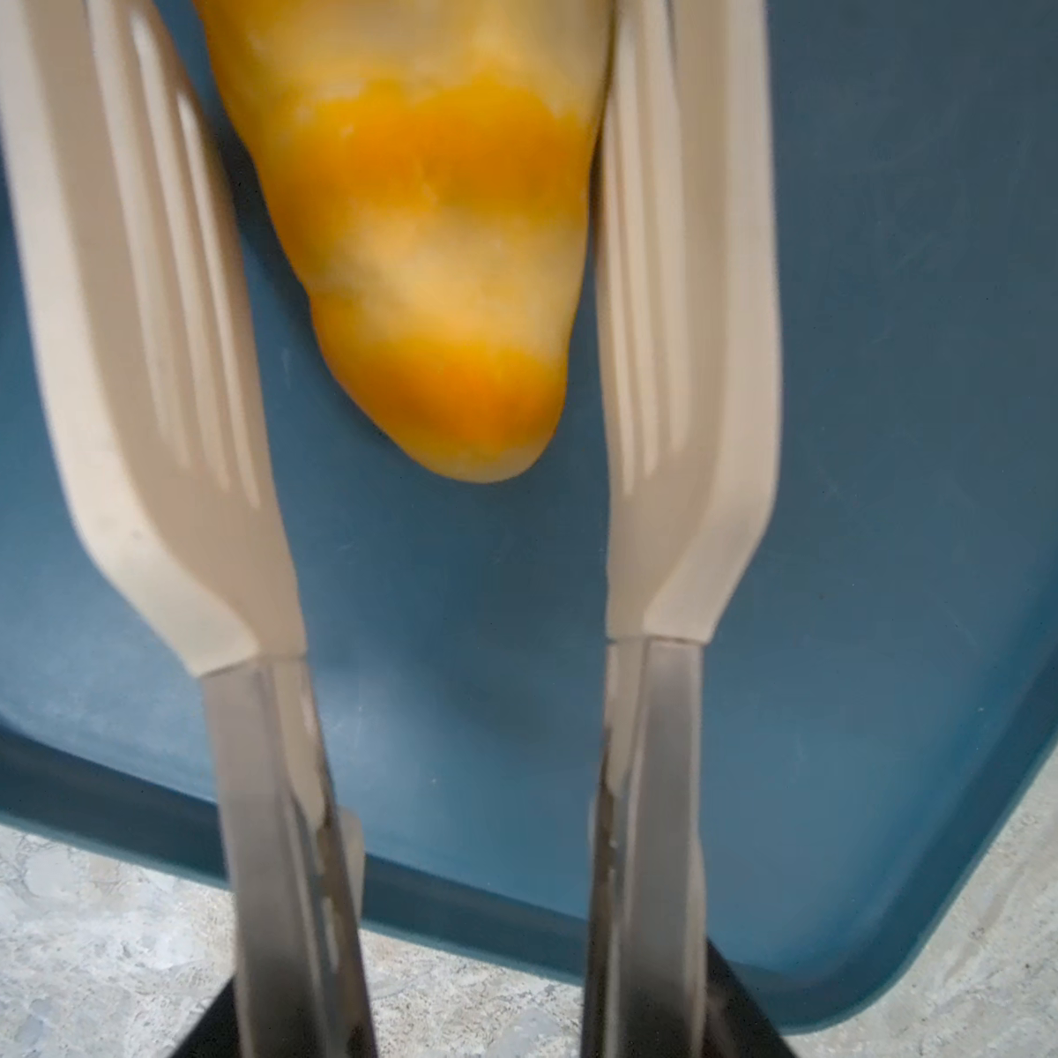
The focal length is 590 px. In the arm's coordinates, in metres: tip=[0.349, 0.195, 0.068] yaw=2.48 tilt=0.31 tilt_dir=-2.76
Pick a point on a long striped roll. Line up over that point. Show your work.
Long striped roll: pixel (432, 230)
Going straight down, the gripper lands at: (429, 755)
Error right in the picture: about -0.003 m
Error up in the picture: about 0.095 m
Picture right, in the arm's axes = (cos(yaw), sin(yaw)) = (cos(2.48), sin(2.48)) = (-0.789, 0.614)
Picture up, in the arm's axes = (-sin(yaw), cos(yaw)) = (-0.614, -0.789)
Move = error right * picture right + error up * picture up = -0.003 * (-0.789, 0.614) + 0.095 * (-0.614, -0.789) = (-0.056, -0.077) m
New position = tip + move = (0.349, 0.195) + (-0.056, -0.077) = (0.293, 0.118) m
Distance to move = sqrt((-0.056)^2 + (-0.077)^2) = 0.095 m
Lined up before moving (within 0.02 m)? 0.095 >= 0.02, so no
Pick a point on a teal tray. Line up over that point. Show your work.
Teal tray: pixel (937, 459)
Going straight down, the gripper lands at: (429, 755)
Error right in the picture: about 0.123 m
Error up in the picture: about 0.064 m
Picture right, in the arm's axes = (cos(yaw), sin(yaw)) = (cos(2.48), sin(2.48)) = (-0.789, 0.614)
Picture up, in the arm's axes = (-sin(yaw), cos(yaw)) = (-0.614, -0.789)
Move = error right * picture right + error up * picture up = 0.123 * (-0.789, 0.614) + 0.064 * (-0.614, -0.789) = (-0.136, 0.025) m
New position = tip + move = (0.349, 0.195) + (-0.136, 0.025) = (0.213, 0.220) m
Distance to move = sqrt((-0.136)^2 + 0.025^2) = 0.138 m
Lined up before moving (within 0.02 m)? 0.138 >= 0.02, so no
